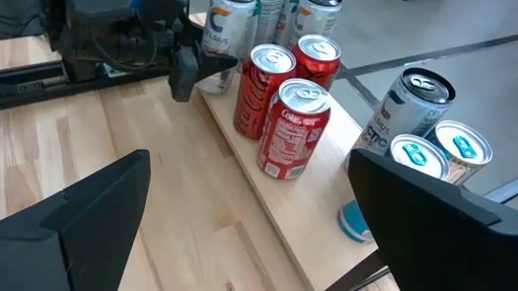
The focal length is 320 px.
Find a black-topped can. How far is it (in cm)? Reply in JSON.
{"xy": [322, 0], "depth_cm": 43.0}
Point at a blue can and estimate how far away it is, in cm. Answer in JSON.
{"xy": [352, 223], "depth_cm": 35.1}
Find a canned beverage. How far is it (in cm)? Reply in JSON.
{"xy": [464, 147], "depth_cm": 29.8}
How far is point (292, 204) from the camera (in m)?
0.39
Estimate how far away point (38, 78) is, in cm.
53.0
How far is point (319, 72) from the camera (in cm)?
39.5
